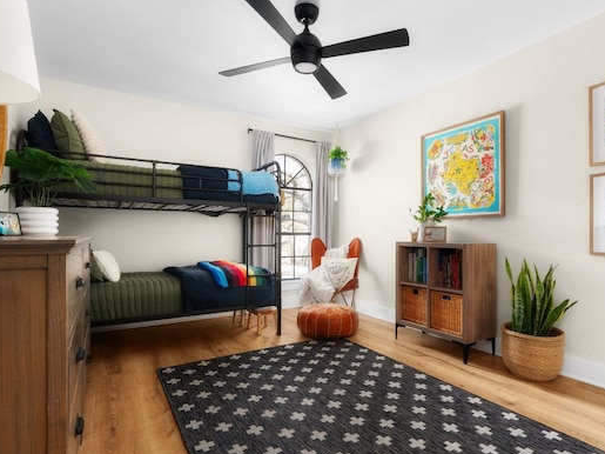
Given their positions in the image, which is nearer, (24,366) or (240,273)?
(24,366)

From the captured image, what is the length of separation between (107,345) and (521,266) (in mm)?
3777

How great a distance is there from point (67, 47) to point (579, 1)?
12.7 feet

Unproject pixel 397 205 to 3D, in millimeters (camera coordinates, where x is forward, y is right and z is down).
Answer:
(4176, 1141, -256)

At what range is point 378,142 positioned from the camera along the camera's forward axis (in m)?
4.48

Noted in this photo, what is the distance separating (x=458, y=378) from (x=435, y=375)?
165mm

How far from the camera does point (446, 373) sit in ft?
8.60

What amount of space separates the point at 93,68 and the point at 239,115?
5.35 feet

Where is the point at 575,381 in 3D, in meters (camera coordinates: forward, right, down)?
(2.47, 1.99, 1.13)

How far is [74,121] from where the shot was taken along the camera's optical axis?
3.23 metres

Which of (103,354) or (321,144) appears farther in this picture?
(321,144)

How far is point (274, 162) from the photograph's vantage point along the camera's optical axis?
4.09 meters

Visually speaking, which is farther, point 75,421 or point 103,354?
point 103,354

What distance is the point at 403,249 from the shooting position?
3544 mm

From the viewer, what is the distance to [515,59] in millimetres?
2977

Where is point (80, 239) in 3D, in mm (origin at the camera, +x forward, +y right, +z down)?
(1423, -852, 49)

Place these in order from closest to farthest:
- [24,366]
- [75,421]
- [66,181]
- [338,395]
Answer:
1. [24,366]
2. [75,421]
3. [338,395]
4. [66,181]

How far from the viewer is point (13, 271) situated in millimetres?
964

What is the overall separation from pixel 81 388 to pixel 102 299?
137 centimetres

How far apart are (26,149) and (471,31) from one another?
3.01 m

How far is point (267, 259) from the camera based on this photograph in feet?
14.9

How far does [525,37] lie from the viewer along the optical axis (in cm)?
274

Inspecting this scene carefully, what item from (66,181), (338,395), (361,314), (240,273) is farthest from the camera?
(361,314)
